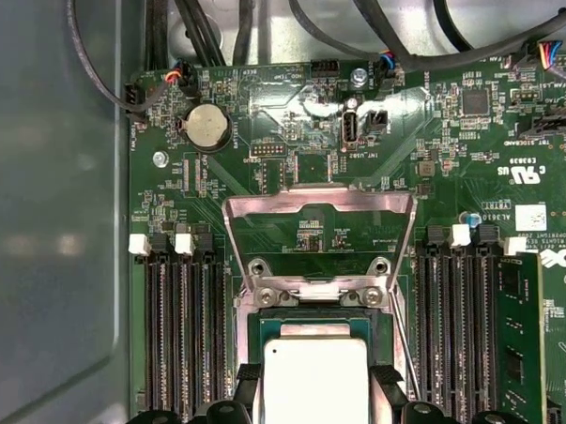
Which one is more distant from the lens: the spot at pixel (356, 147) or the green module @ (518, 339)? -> spot at pixel (356, 147)
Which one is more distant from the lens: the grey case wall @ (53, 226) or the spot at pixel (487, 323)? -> spot at pixel (487, 323)
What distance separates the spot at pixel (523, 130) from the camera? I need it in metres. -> 0.164
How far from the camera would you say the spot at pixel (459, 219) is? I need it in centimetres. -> 16.4
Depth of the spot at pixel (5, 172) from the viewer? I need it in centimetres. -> 11.2
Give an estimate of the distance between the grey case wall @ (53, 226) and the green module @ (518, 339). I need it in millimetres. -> 179
